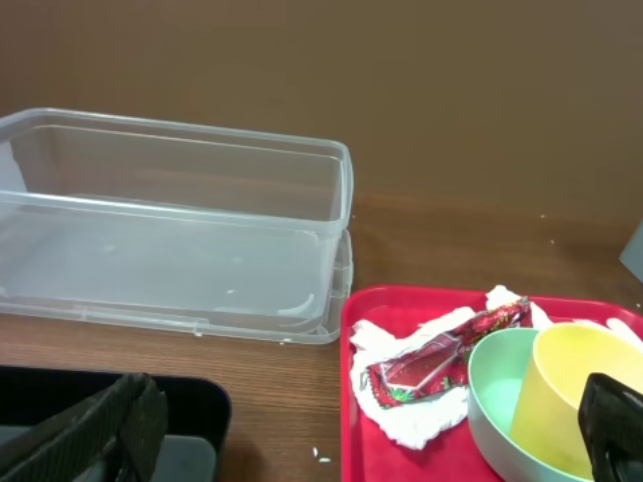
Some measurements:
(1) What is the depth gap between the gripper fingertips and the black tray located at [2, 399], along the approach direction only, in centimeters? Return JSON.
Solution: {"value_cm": 10.5}
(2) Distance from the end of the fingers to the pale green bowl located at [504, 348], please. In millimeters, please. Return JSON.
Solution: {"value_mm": 241}
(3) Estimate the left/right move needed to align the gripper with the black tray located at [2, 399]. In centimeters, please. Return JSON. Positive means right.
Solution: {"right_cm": -20.7}
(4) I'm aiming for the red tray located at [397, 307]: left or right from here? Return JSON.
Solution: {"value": "right"}
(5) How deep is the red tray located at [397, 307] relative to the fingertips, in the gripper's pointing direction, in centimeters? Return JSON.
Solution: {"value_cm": 25.8}
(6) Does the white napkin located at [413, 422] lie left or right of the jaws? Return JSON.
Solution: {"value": "right"}
